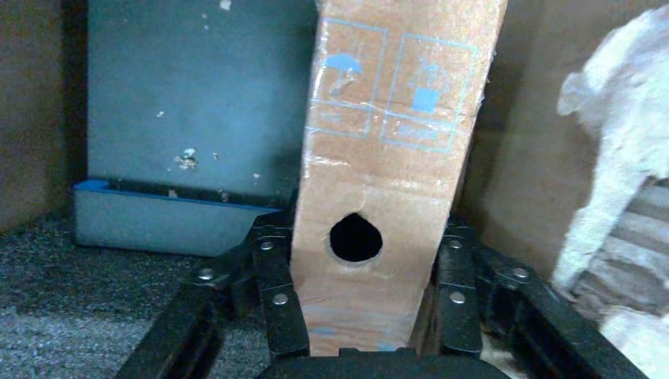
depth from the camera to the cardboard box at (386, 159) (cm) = 10.3
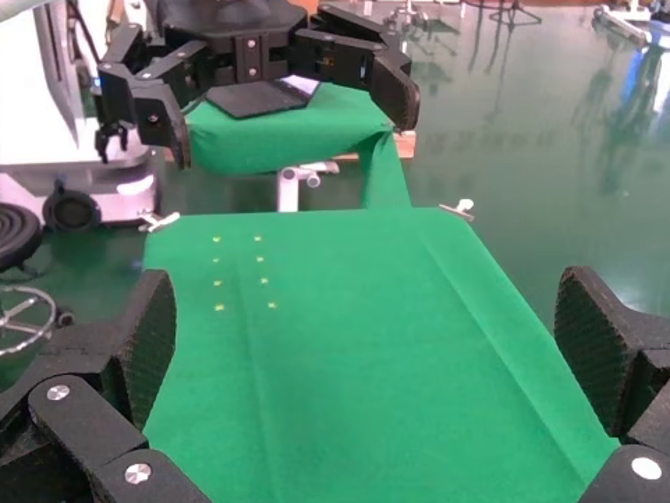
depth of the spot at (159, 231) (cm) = 101.3
